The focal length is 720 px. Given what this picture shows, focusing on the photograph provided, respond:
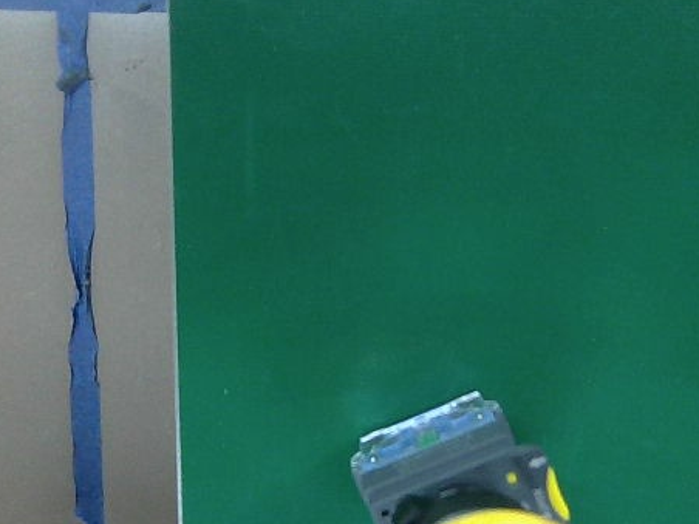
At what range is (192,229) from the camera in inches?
6.68

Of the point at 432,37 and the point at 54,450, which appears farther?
the point at 54,450

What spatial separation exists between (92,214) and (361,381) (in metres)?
0.119

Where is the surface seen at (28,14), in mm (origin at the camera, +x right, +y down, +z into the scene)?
(-101, -78, 238)

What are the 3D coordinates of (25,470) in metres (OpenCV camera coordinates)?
(-0.112, 0.072, 0.251)

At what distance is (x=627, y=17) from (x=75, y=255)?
18.2cm

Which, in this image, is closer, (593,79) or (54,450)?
(593,79)

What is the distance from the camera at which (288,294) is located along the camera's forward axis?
172 mm

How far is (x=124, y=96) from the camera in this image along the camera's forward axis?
0.785 feet

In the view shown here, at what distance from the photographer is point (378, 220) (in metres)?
0.171

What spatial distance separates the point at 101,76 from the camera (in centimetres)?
23.9

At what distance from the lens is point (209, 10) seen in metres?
0.166

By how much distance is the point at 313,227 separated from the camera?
17.1 cm

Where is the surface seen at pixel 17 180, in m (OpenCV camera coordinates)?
(-0.108, -0.026, 0.242)

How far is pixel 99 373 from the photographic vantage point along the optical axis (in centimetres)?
24.7

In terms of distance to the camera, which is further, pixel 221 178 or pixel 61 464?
pixel 61 464

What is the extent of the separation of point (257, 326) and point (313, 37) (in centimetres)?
6.8

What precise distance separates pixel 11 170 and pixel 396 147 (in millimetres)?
141

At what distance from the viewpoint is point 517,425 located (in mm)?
176

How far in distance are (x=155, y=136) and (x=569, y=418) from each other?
6.15 inches
